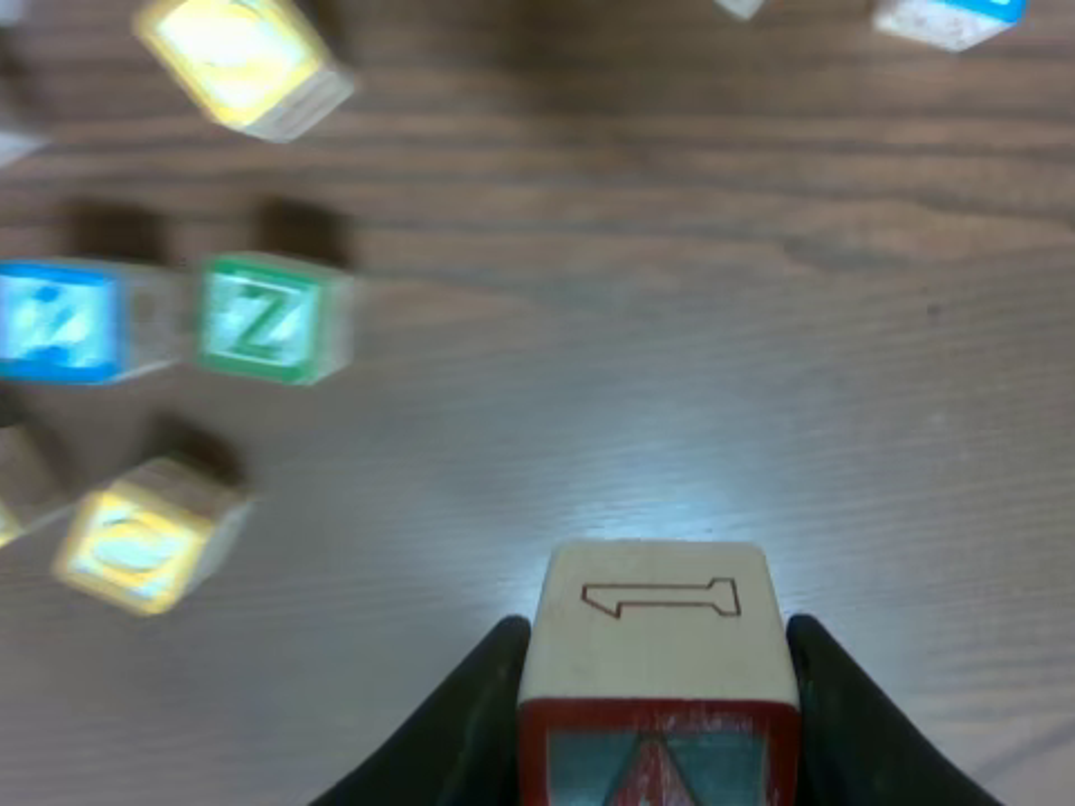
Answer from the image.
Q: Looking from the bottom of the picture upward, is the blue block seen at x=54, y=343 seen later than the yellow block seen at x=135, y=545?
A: Yes
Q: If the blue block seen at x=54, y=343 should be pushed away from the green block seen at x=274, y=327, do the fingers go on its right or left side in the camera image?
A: Right
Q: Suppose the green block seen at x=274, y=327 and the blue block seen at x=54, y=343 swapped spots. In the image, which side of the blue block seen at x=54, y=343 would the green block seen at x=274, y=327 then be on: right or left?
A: Left
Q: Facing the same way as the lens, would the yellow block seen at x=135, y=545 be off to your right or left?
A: Left
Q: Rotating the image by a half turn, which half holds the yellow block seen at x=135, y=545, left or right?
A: Right
